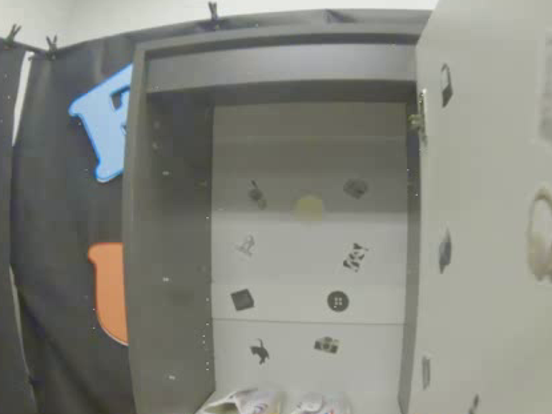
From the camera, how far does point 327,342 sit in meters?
0.744

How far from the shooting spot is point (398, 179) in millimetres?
751

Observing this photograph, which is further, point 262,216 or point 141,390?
point 262,216

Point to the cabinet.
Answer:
[166,240]

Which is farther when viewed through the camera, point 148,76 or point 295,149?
point 295,149

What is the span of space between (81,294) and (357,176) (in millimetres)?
741

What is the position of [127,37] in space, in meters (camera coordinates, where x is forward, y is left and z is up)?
(1.017, 0.396, 0.530)

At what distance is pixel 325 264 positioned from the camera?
29.90 inches

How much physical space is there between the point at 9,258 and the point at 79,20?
108.3 centimetres

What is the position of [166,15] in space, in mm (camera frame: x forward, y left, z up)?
(1311, 377, 772)

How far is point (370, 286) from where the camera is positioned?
2.435ft

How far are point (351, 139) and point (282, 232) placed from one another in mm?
233

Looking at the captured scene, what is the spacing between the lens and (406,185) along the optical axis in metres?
0.747

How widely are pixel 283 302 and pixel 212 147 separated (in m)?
0.362

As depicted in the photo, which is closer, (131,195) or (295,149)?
(131,195)

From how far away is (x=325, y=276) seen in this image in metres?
0.758

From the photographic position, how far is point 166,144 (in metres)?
0.622

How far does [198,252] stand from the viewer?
0.737 metres
